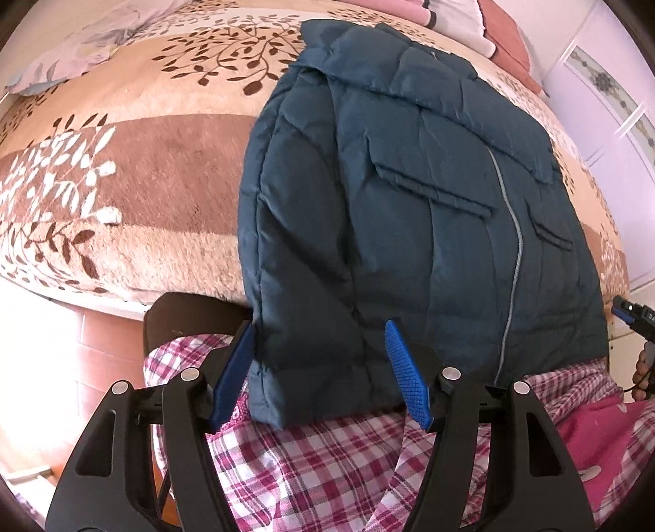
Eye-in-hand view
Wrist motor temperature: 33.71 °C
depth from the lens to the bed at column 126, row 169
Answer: Roughly 6.8 inches
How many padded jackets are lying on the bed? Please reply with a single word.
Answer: One
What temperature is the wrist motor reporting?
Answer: The wrist motor is reporting 33.71 °C.
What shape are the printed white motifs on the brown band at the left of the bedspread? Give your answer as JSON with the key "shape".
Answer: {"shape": "leaf"}
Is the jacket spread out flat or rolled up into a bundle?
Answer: The jacket is spread out flat.
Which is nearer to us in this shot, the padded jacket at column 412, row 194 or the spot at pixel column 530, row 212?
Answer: The padded jacket at column 412, row 194
